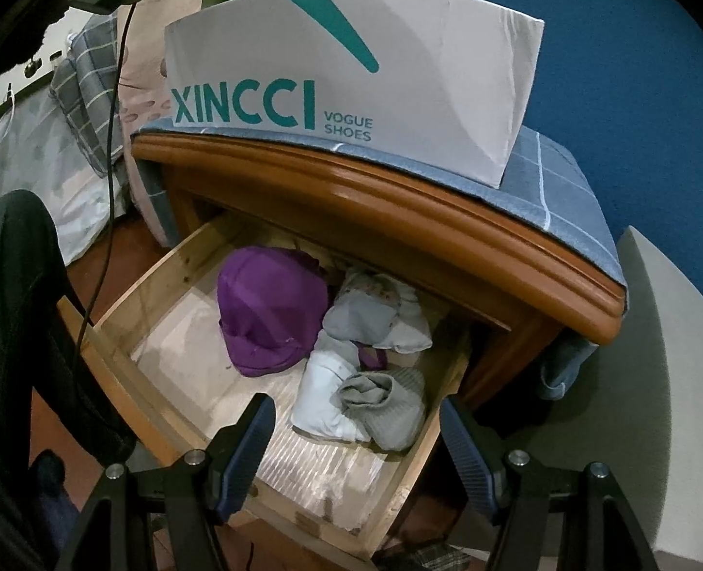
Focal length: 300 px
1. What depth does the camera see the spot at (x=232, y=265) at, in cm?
30.2 cm
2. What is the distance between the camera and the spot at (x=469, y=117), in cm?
13.6 cm
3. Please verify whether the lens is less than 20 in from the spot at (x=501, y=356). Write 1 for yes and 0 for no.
1
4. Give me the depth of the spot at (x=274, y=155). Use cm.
17.7 cm
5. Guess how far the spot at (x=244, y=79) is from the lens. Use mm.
169 mm
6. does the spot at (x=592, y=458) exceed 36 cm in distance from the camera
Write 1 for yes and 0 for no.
0
